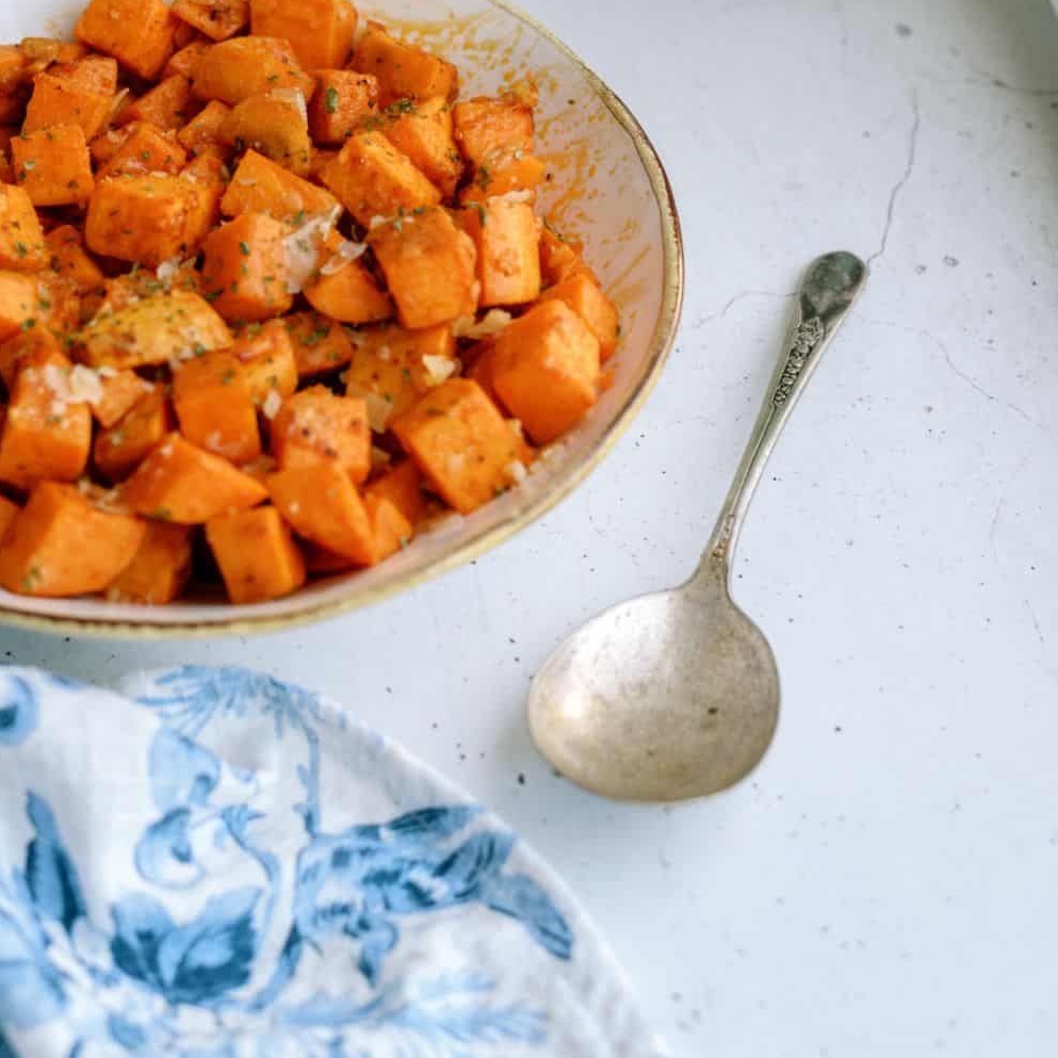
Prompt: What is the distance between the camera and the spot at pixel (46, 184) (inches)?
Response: approx. 30.4 inches

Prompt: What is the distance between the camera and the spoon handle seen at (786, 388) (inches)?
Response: approx. 30.8 inches

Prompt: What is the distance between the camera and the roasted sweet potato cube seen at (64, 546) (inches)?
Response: approx. 26.8 inches

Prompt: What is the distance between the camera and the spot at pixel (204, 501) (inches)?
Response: approx. 27.1 inches

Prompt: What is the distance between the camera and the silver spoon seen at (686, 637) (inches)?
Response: approx. 28.4 inches

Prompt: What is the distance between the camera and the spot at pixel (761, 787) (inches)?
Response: approx. 27.9 inches

